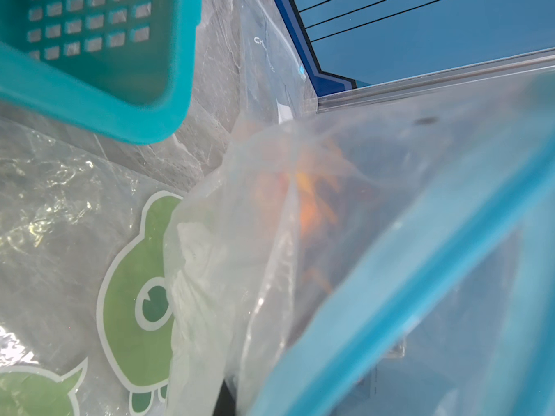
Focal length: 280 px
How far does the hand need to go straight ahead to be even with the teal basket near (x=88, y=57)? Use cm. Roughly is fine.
about 10 cm

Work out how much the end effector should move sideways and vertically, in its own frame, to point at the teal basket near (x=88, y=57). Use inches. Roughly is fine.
3 in to the left and 4 in up

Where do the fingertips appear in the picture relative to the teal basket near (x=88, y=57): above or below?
below

